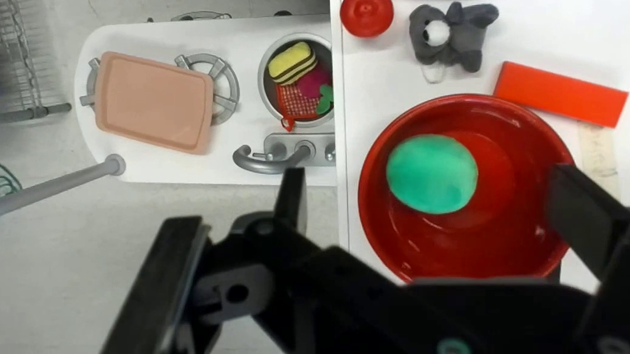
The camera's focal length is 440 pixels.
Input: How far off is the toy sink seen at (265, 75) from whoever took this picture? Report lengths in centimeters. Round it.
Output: Its depth is about 78 cm.
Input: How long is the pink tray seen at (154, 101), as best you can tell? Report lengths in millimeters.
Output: 227 mm end to end.
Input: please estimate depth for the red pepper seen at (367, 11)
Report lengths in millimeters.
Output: Depth: 326 mm.
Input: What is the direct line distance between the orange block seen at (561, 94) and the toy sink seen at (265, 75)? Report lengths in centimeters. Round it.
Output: Just about 54 cm.
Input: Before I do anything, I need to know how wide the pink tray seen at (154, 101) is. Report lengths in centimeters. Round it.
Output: Roughly 15 cm.
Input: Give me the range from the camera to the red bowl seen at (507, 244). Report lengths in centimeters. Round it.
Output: The depth is 35 cm.
